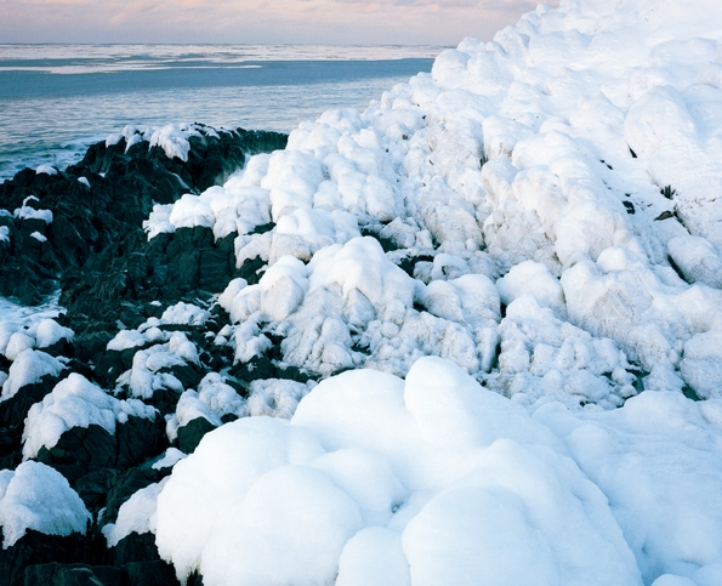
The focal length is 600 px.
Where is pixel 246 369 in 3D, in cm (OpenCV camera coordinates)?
(-254, 171, 1346)

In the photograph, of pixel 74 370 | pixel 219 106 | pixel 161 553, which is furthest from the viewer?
pixel 219 106

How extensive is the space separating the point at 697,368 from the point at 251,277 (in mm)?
11067

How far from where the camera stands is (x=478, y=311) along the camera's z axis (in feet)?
46.9

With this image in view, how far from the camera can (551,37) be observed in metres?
24.6

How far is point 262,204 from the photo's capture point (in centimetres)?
1921

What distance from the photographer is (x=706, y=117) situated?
17571 millimetres

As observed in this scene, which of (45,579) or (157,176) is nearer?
(45,579)

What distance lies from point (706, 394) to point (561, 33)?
18.3 meters

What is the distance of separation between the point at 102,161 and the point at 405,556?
32391 mm

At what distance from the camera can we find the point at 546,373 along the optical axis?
1236 centimetres

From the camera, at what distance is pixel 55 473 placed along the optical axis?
864cm

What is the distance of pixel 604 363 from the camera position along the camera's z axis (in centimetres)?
1266

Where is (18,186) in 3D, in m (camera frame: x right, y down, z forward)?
(-15.25, -4.75, 27.36)

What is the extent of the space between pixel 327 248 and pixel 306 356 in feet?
11.9

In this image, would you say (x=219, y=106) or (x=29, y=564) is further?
(x=219, y=106)

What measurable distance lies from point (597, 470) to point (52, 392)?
988 cm

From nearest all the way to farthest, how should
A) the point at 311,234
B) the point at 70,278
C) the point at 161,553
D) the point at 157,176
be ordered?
the point at 161,553, the point at 311,234, the point at 70,278, the point at 157,176

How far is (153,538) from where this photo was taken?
24.0 feet

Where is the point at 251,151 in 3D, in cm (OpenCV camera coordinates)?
(-660, -859, 3692)

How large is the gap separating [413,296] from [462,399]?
25.1ft

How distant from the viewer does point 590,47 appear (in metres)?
23.4
